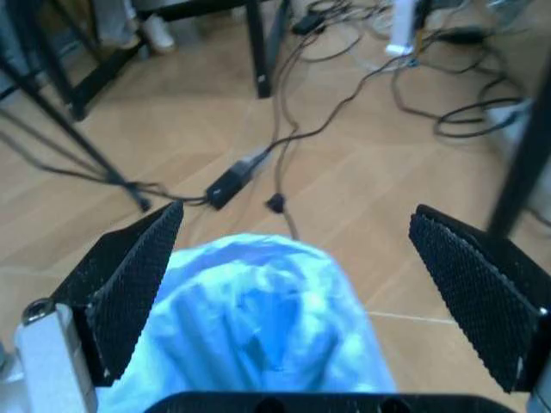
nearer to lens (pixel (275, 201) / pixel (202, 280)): pixel (202, 280)
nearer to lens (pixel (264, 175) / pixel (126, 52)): pixel (264, 175)
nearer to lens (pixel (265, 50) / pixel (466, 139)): pixel (466, 139)
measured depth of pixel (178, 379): 275 mm
